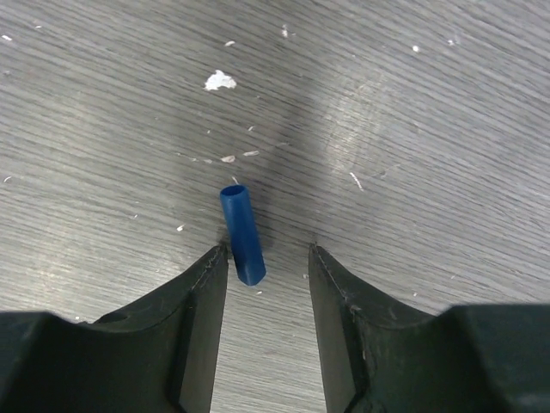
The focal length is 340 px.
Question: For the log: distance between the blue pen cap at (242, 234) and the point at (278, 53)?
Answer: 68 millimeters or so.

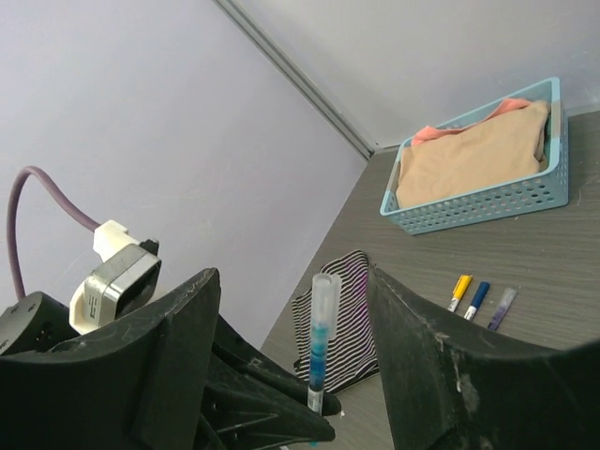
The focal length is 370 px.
Question: For the log: distance between the point at (400, 322) and the capped pen at (322, 337)?
Answer: 107 millimeters or so.

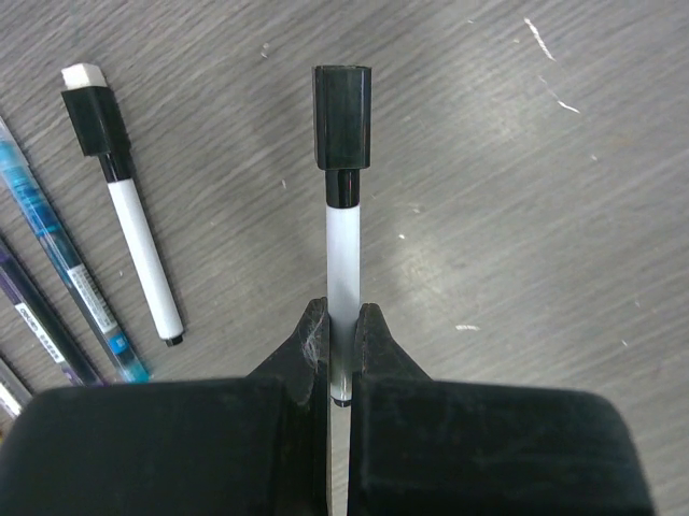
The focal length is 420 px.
Question: For the log: distance between the dark purple pen at (38, 323) and the white pen at (342, 258)?
Answer: 143 millimeters or so.

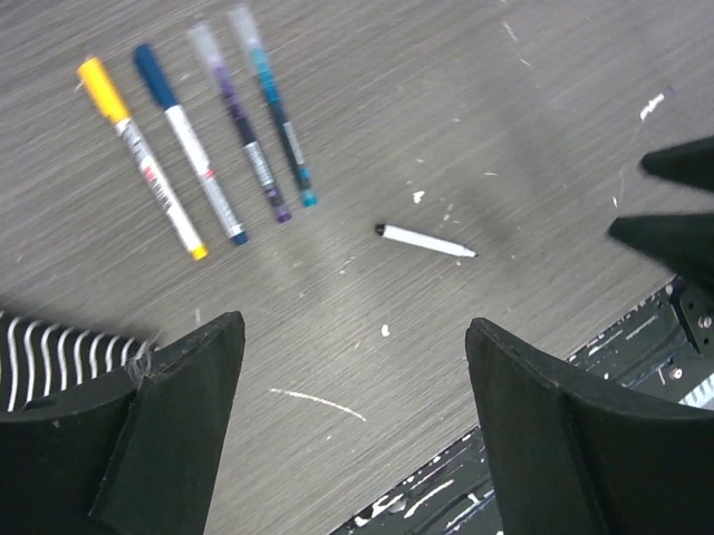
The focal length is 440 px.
Question: For the log: distance between the point at (438, 420) and the purple pen at (248, 143)?
Answer: 260 millimeters or so.

